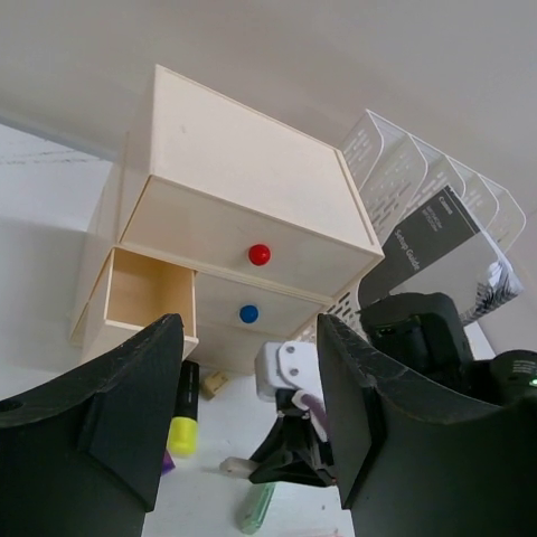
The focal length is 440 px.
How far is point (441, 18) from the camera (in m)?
0.601
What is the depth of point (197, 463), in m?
0.444
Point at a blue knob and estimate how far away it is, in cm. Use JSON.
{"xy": [250, 312], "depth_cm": 44.0}
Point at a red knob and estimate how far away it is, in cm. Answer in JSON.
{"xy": [258, 252], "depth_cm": 37.3}
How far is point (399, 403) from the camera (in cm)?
7.3
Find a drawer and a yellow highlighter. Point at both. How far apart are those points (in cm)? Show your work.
Drawer: at (140, 288), depth: about 42.0 cm
Yellow highlighter: at (185, 422), depth: about 44.9 cm
Offset across the image: about 14.4 cm
Depth offset = 44.9 - 42.0 = 2.9 cm
Straight-line distance = sqrt(offset across the image^2 + depth offset^2) = sqrt(14.4^2 + 2.9^2) = 14.7 cm
